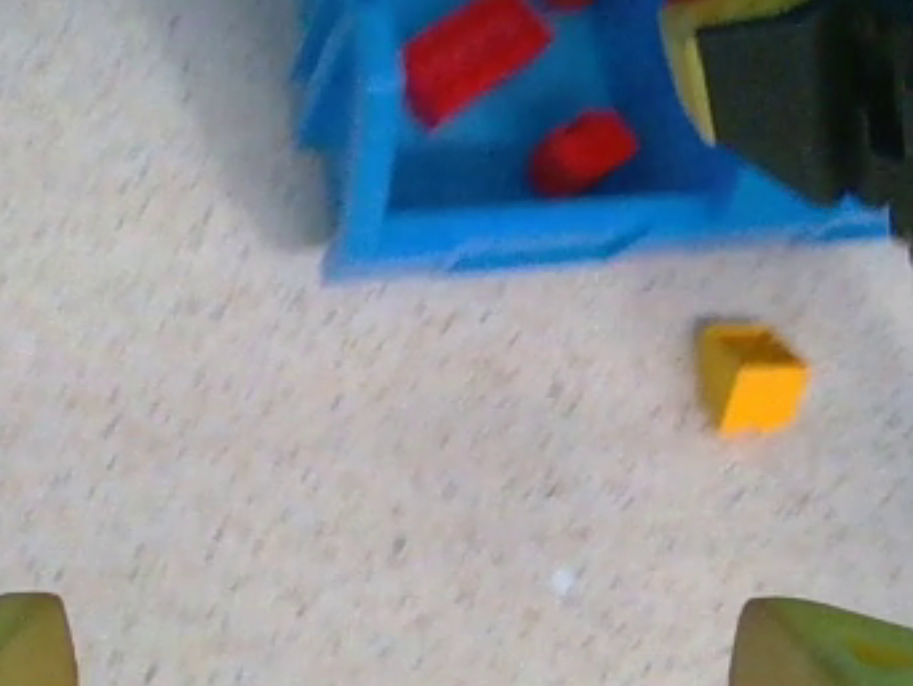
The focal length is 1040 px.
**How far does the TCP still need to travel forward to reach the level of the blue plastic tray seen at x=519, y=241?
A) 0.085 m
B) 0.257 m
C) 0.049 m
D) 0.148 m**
B

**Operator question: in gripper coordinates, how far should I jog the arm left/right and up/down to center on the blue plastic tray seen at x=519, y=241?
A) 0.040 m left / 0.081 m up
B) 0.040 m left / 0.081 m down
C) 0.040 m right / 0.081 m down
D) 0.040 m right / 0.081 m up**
C

